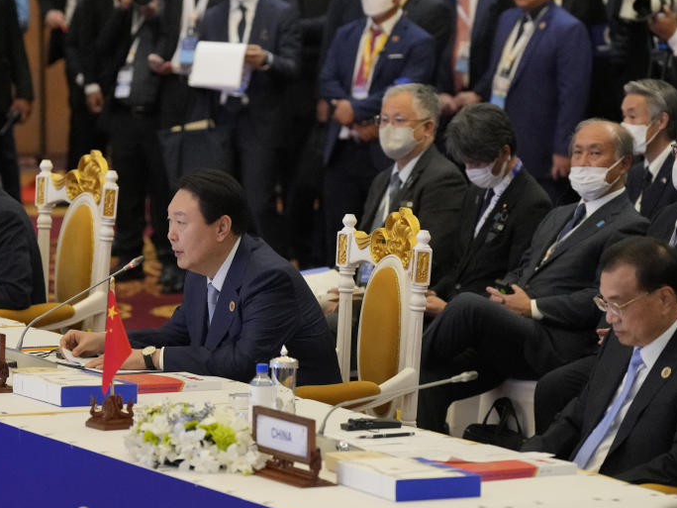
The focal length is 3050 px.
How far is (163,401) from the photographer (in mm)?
6339

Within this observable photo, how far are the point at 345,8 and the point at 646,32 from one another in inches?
56.9

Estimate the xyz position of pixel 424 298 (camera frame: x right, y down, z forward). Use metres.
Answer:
(0.23, 0.12, 8.31)

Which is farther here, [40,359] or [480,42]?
[480,42]

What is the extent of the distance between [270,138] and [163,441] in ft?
28.3

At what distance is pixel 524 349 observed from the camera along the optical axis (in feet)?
29.8

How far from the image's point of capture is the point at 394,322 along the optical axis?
842 cm

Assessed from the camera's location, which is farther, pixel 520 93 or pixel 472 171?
pixel 520 93

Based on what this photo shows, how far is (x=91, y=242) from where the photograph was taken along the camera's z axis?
10327 millimetres

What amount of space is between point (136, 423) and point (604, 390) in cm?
165

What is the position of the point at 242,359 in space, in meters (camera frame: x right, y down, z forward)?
(-0.24, 0.26, 7.52)

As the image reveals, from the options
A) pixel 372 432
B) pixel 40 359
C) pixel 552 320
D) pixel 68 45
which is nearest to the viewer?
pixel 372 432

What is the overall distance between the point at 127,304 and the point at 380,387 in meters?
5.95

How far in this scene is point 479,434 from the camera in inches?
357

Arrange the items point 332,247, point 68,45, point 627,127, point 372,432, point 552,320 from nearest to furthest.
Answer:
point 372,432, point 552,320, point 627,127, point 332,247, point 68,45

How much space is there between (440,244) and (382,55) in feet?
9.41

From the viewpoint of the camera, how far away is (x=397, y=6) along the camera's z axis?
13382 millimetres

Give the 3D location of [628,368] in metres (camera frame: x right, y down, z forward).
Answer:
(0.64, 0.25, 6.77)

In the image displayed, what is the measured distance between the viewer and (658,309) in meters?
6.59

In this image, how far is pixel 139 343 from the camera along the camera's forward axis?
8088 millimetres

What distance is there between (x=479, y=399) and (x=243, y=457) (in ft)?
13.7

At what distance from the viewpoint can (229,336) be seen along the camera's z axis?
7708mm
